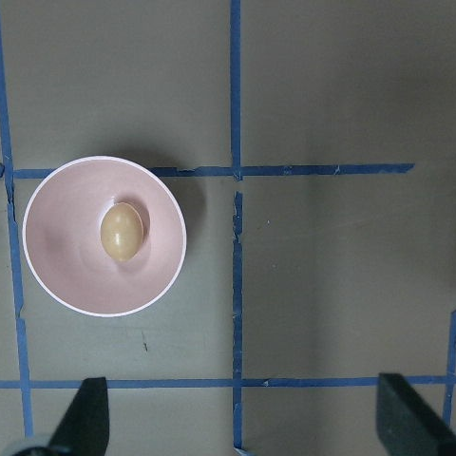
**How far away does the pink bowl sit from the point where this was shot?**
45 centimetres

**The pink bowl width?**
15 centimetres

